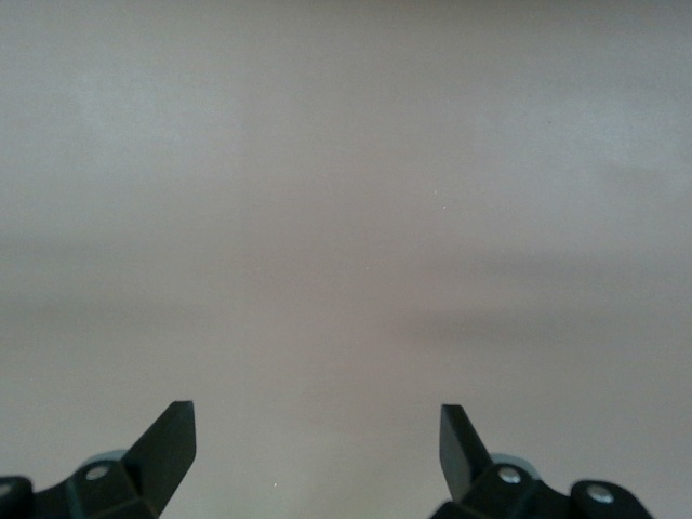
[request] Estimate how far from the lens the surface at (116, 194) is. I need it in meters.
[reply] 0.530 meters
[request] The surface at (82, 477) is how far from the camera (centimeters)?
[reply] 10.4 centimeters
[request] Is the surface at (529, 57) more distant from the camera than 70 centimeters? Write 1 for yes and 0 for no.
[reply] 0
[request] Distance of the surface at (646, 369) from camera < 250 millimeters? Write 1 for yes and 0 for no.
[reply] 0
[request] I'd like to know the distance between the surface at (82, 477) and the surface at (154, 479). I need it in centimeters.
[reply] 2.0 centimeters
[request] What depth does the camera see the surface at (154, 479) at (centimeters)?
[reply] 11.9 centimeters
